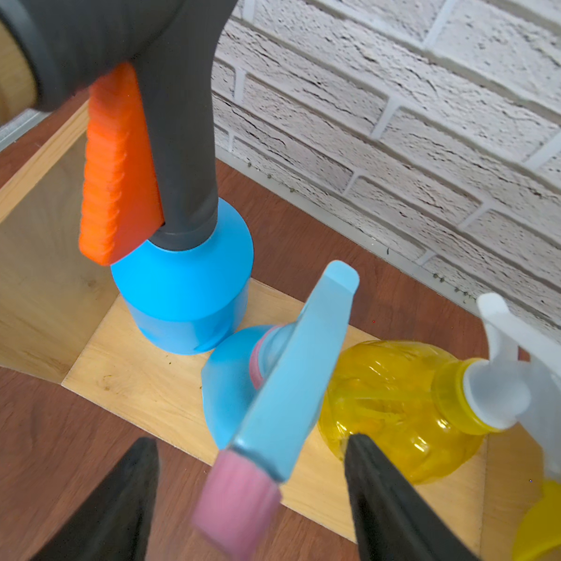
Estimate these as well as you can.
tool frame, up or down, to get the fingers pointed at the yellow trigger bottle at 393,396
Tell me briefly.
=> Move the gripper down.
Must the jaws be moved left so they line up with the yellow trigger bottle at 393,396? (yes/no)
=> No.
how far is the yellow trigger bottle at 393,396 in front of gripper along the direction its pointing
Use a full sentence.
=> The remaining forward travel before the fingers are even with the yellow trigger bottle at 393,396 is 6.6 cm.
